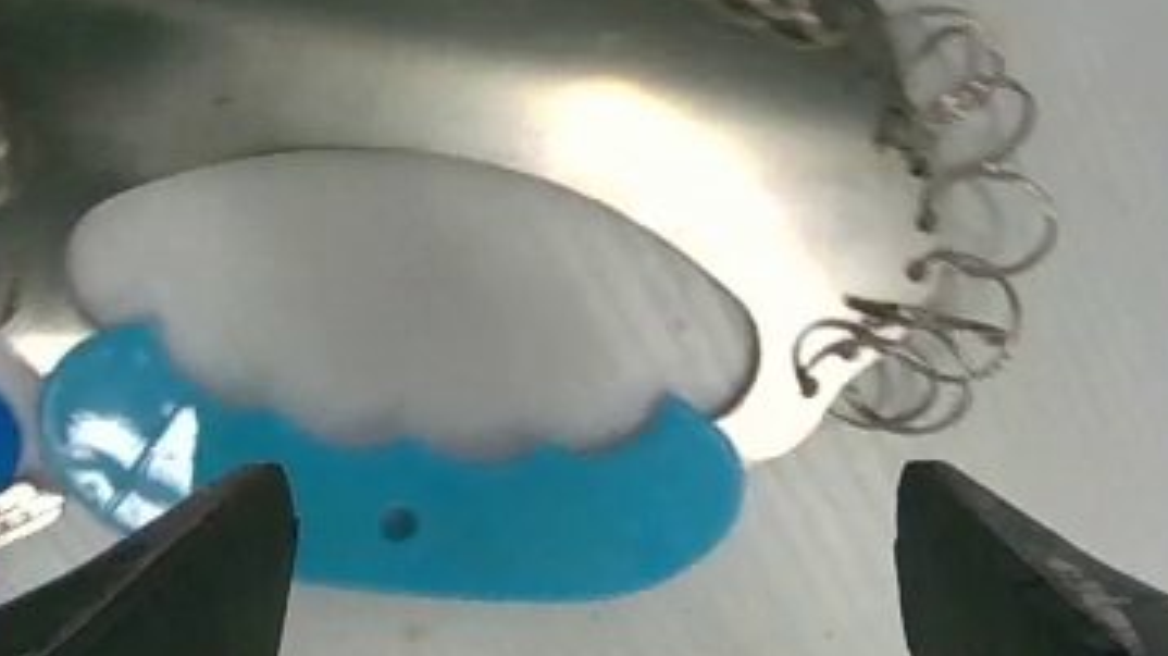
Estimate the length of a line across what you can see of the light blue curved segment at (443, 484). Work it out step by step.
True size ≈ 11.6 cm
Edges: (39, 425), (730, 526)
Size in pixels = √((730 − 39)² + (526 − 425)²) = 698 px
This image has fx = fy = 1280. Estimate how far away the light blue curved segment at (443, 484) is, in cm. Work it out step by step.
Depth = focal length × true size / size in pixels = 1280 × 11.6 / 698 = 21.3 cm
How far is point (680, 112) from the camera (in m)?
0.214
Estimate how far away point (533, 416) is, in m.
0.217
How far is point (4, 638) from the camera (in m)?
0.095
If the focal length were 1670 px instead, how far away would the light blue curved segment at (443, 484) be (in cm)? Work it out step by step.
Depth = focal length × true size / size in pixels = 1670 × 11.6 / 698 = 27.8 cm
